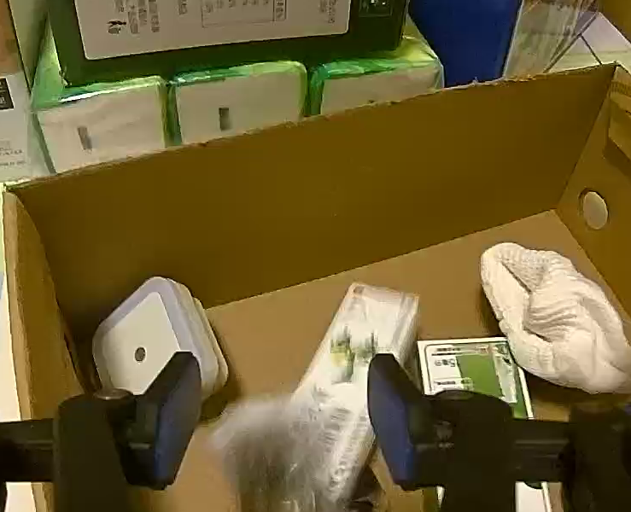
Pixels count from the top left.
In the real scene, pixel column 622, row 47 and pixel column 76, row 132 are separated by 53.5 centimeters, point to point.
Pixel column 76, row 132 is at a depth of 35.5 centimeters.
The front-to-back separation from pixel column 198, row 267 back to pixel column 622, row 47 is 25.2 centimeters.
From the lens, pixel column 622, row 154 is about 35.0 centimeters away.
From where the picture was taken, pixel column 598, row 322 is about 30.1 centimeters away.
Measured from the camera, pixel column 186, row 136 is 37.8 centimeters away.
